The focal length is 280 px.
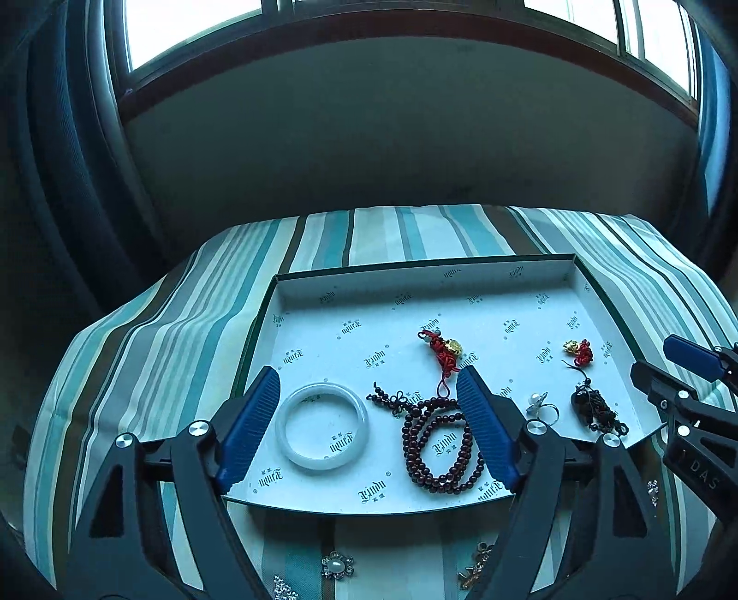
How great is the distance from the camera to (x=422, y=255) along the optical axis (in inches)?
13.01

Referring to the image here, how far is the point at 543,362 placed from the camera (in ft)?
0.677

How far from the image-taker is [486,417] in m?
0.082

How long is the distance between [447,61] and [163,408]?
0.748 m

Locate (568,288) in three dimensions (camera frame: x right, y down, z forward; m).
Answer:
(0.224, -0.012, 0.264)

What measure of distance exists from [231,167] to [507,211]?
2.045 ft

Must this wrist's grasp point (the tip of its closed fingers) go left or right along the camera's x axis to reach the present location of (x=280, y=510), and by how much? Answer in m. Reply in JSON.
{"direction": "left", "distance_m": 0.051}

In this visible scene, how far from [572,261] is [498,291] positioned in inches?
3.92

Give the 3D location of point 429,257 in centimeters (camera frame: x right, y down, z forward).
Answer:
(7.0, -4.9, 32.6)

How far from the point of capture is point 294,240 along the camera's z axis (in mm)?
417

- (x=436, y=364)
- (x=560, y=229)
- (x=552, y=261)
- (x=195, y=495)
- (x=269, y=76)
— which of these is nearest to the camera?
(x=195, y=495)

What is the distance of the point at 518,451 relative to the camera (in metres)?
0.065

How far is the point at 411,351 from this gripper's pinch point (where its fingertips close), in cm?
10.8

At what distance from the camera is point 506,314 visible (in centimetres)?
25.0

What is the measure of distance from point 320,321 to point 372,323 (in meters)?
0.050

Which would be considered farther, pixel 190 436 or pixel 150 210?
pixel 150 210

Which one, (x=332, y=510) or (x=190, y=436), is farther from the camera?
(x=332, y=510)

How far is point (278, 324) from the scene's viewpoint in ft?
0.872

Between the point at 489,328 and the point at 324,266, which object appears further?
the point at 324,266

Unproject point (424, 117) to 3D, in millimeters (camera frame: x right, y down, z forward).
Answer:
(122, -403, 530)

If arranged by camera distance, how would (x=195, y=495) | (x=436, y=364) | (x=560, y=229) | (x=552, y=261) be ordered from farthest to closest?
(x=560, y=229) > (x=552, y=261) > (x=436, y=364) > (x=195, y=495)

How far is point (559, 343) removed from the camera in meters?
0.216

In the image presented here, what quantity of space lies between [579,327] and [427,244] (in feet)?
0.675

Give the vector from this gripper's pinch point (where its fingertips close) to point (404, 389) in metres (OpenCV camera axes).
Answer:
(0.027, 0.034, 0.077)

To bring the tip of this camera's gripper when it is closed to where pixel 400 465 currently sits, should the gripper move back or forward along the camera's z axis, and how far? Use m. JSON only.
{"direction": "forward", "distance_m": 0.034}

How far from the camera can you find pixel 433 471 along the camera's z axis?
0.159 m

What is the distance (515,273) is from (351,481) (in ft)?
0.807
